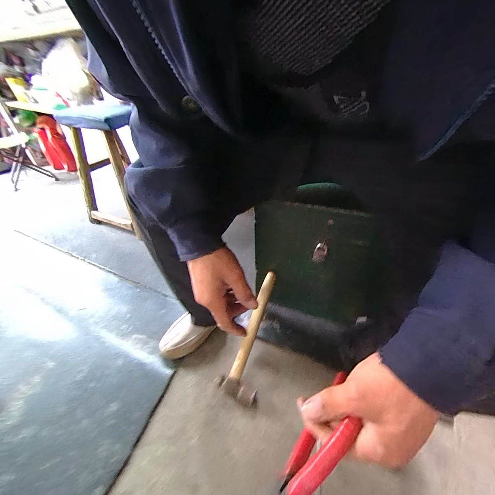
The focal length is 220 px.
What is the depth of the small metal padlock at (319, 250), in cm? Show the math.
Edges: (323, 240), (318, 263)
Physical span ≈ 5.6 cm
Apparent span = √((323 − 318)² + (263 − 240)²) = 24 px
Depth = focal length × physical span / apparent span = 220 × 5.6 / 24 = 51.3 cm
